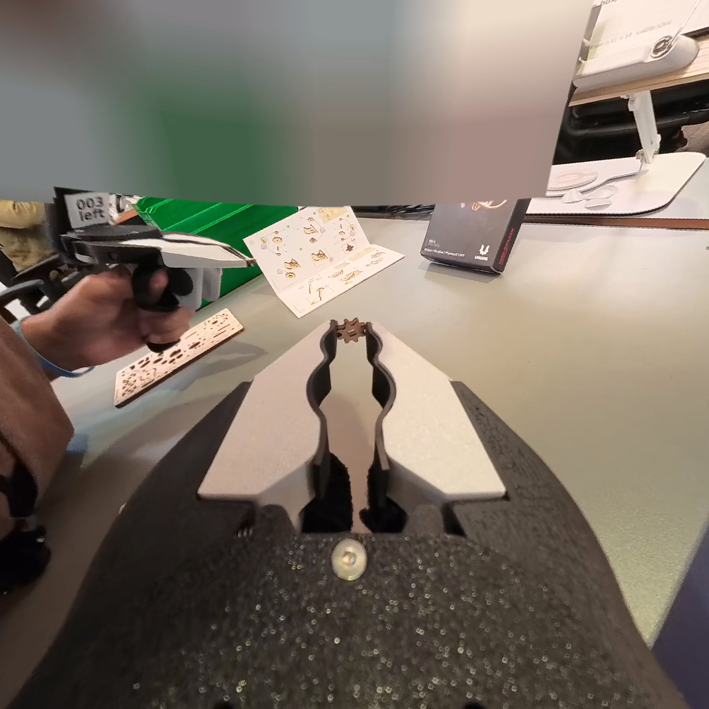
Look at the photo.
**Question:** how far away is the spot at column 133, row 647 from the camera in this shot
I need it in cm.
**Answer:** 4.1

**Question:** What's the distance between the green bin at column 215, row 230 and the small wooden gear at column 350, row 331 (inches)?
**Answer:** 15.9

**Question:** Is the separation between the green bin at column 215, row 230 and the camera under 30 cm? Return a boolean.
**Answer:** False

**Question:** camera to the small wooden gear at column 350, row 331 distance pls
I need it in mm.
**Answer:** 145

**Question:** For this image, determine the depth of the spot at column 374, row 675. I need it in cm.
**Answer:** 3.8

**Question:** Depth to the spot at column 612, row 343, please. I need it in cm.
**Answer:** 19.9

